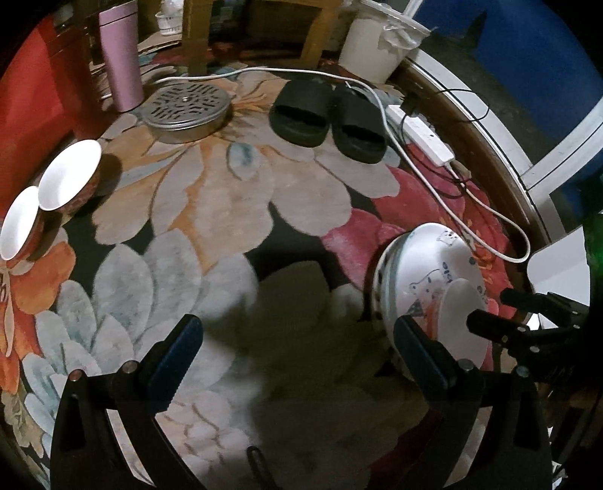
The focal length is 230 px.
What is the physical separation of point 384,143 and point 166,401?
0.421 m

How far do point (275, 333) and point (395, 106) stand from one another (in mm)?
525

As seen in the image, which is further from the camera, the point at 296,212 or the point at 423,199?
the point at 423,199

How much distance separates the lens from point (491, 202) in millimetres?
450

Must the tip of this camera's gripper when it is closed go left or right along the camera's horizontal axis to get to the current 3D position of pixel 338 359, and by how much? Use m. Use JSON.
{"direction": "right", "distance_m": 0.040}

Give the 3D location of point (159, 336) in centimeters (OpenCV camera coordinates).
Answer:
(-13.7, 8.3, 18.5)

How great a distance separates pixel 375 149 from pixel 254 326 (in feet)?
1.031

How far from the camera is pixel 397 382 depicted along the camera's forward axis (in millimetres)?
223

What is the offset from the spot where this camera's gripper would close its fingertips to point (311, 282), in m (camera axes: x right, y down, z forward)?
(0.012, -0.002, 0.117)

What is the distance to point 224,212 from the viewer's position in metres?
0.252

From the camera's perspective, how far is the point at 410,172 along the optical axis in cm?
37.5

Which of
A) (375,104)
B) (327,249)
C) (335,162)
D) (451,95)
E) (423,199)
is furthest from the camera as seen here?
(451,95)

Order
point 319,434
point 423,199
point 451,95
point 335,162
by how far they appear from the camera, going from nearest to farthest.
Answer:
point 319,434, point 335,162, point 423,199, point 451,95

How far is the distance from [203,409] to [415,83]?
659mm

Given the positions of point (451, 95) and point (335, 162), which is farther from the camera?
point (451, 95)

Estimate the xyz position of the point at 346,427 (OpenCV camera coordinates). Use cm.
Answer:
(4.9, 18.8, 19.2)

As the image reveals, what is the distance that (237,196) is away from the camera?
0.264 metres

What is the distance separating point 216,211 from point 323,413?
248 millimetres

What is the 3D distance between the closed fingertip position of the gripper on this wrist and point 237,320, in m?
0.108

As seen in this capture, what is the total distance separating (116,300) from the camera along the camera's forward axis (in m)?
0.183

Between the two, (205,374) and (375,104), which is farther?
(375,104)

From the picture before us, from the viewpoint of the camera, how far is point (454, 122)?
465mm

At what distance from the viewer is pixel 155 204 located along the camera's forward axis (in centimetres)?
23.3

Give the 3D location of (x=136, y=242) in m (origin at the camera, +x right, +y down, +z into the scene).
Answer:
(-0.181, -0.010, 0.211)

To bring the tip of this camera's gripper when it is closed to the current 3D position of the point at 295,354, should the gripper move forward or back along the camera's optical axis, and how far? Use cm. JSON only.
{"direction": "forward", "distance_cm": 8.4}

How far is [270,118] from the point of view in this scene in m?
0.316

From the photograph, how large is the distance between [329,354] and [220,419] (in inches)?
5.15
